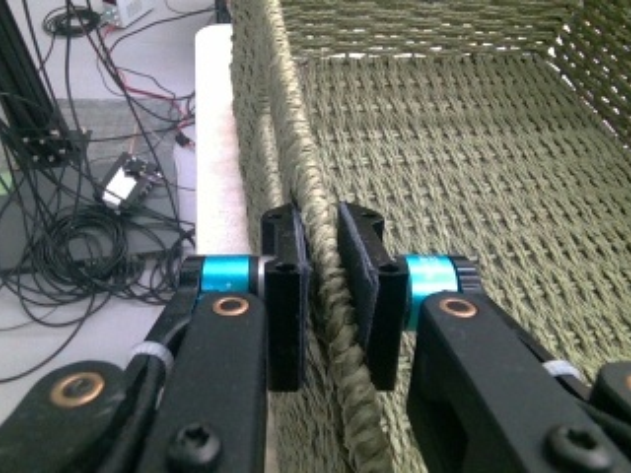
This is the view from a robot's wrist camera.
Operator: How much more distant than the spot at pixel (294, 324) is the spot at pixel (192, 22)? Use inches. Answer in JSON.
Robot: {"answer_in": 61.9}
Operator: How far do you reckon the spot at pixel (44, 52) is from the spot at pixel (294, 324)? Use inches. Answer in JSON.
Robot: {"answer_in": 70.9}
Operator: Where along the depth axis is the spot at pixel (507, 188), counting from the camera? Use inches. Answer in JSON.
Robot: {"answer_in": 10.5}
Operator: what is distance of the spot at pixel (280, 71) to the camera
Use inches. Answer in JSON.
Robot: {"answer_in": 6.2}
